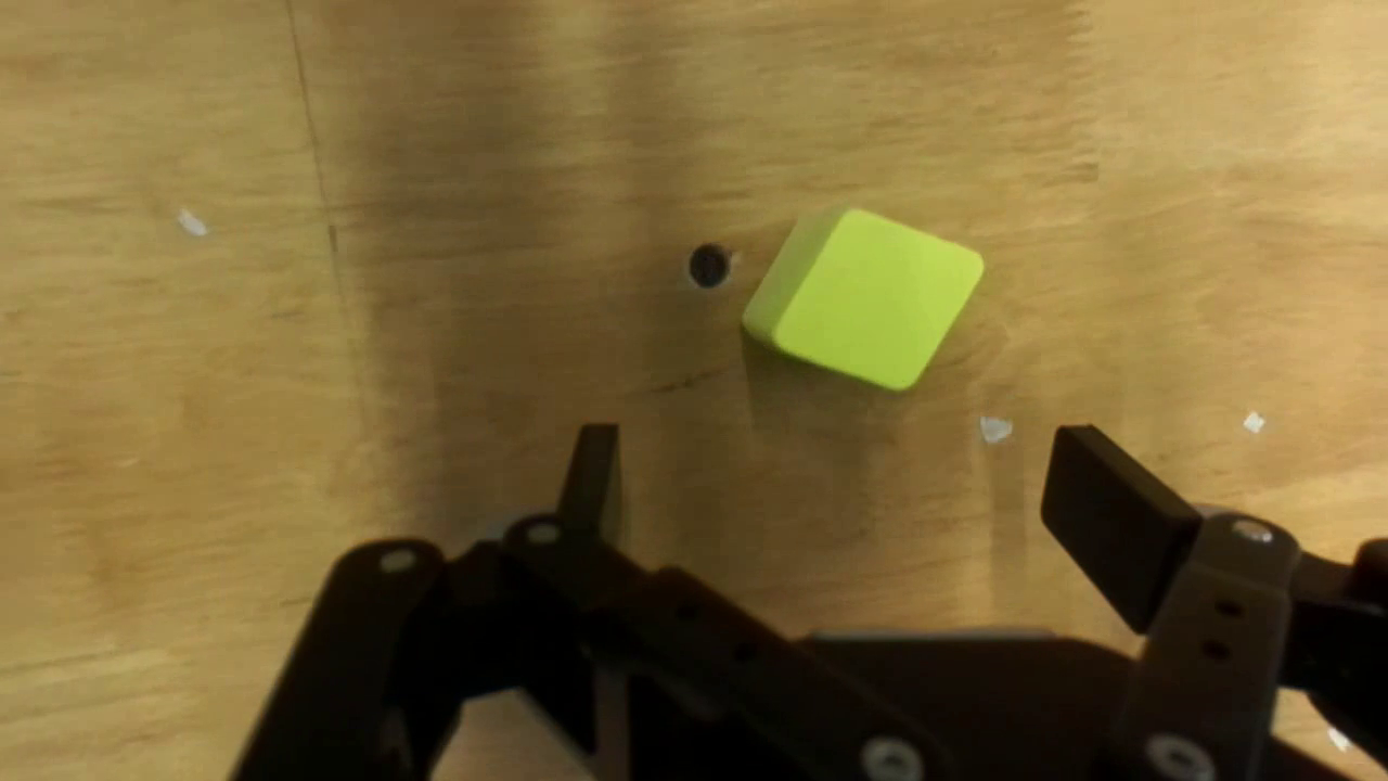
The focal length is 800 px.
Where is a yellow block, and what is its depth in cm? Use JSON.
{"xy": [878, 298], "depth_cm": 14.4}
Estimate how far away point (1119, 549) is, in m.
0.136
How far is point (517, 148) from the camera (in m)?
0.164
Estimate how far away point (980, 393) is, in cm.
17.5
